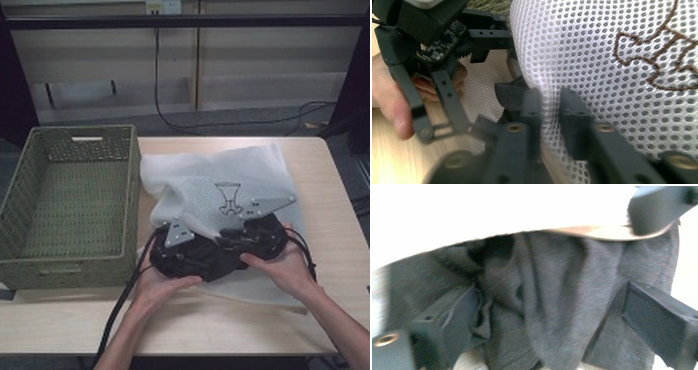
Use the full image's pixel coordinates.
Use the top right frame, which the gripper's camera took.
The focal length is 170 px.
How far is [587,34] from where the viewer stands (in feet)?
0.35

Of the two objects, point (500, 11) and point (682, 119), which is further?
point (500, 11)

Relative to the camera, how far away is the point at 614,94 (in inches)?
3.93

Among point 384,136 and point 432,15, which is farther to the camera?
point 384,136

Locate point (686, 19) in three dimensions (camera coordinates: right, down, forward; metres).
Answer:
(0.077, -0.037, 0.084)

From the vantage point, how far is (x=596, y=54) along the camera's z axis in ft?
0.34

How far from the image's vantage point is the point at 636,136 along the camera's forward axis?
0.09m

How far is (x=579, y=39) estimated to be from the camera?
0.363 ft

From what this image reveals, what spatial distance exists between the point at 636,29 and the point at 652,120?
5.2cm

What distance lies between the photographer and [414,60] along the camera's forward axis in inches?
4.57

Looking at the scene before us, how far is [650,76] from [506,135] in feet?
0.26

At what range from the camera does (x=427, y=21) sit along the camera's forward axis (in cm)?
9.6

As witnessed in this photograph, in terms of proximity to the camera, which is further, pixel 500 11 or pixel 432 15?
pixel 500 11

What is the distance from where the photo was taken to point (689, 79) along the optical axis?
79 mm

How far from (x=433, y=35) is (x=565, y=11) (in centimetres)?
8.6

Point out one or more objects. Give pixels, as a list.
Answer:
- white mesh (587, 49)

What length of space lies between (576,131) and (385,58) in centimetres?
12.8

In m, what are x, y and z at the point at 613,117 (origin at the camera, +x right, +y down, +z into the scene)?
(0.046, 0.015, 0.097)
